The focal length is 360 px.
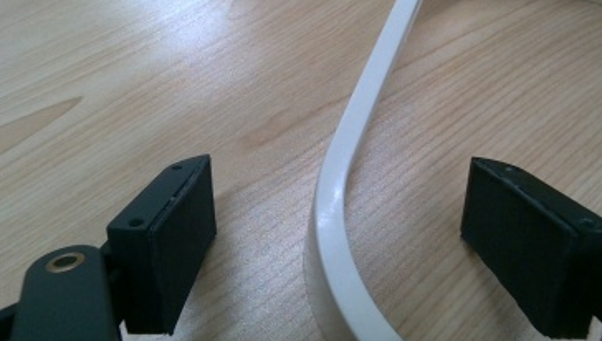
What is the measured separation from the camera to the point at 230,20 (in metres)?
0.15

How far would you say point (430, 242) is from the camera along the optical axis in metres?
0.10

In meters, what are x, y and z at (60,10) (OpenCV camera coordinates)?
(-0.102, -0.067, 0.150)

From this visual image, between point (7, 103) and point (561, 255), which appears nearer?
point (561, 255)

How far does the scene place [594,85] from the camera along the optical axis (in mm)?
128

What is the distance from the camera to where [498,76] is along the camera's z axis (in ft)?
0.43

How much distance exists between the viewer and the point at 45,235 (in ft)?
0.35

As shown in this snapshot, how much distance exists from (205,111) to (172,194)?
59 mm

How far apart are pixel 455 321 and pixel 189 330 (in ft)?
0.23

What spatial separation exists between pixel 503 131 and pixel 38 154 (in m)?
0.15

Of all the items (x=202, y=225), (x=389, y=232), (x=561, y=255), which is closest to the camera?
(x=561, y=255)

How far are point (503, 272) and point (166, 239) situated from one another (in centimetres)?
7.0

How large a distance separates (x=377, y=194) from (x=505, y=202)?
4.0cm

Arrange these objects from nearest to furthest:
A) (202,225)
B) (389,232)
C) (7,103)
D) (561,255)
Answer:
(561,255) → (202,225) → (389,232) → (7,103)

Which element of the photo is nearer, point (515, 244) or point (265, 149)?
point (515, 244)

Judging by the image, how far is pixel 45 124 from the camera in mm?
123

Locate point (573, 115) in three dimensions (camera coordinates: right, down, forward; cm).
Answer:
(9.5, -1.9, 12.2)

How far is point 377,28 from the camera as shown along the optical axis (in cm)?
14.3

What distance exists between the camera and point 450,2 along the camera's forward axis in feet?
0.49

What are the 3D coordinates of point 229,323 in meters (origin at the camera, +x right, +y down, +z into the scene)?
(-0.019, 0.040, 0.094)

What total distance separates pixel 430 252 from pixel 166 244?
0.07 m

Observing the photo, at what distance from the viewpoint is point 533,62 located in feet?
0.44
